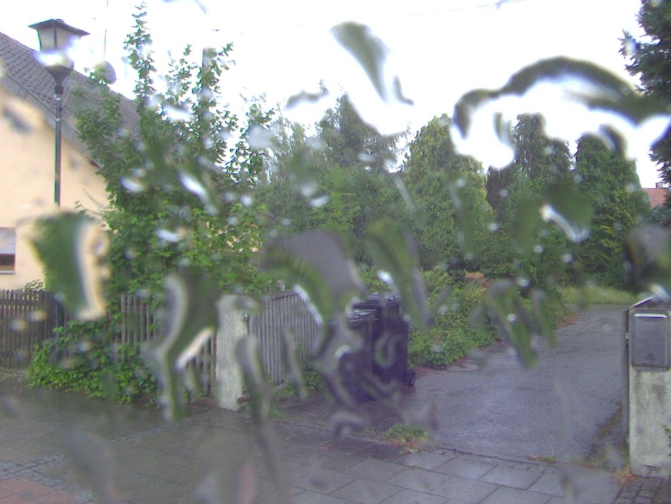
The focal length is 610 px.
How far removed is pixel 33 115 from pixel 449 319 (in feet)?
40.8

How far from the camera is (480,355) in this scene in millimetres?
8957

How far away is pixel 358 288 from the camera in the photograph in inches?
388

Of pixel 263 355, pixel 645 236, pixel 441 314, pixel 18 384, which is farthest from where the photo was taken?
pixel 645 236

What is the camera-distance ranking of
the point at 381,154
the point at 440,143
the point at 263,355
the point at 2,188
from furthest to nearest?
the point at 381,154, the point at 440,143, the point at 2,188, the point at 263,355

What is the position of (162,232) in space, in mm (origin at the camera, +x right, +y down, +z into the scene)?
(-1999, -219, 7463)

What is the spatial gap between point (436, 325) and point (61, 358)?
5.31 metres

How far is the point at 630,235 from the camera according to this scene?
3481 cm

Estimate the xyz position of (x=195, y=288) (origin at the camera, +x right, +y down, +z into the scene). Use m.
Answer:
(-1.40, 0.36, 6.37)

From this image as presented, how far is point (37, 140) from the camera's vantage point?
16562 millimetres

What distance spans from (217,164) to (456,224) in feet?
49.5

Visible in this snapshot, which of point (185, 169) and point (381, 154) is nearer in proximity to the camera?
point (185, 169)

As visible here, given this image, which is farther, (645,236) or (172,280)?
(645,236)

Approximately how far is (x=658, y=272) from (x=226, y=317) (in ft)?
91.7

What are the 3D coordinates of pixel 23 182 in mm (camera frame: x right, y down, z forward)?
(-7868, -1696, 16599)

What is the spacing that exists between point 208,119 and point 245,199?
101 cm

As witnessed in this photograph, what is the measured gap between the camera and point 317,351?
7.40 m

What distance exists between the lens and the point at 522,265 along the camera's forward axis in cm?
1804

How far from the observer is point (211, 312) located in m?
6.39

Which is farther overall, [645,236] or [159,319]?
[645,236]

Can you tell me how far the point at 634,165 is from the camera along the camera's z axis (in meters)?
36.8

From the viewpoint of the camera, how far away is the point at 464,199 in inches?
871

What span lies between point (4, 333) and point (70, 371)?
1555 mm
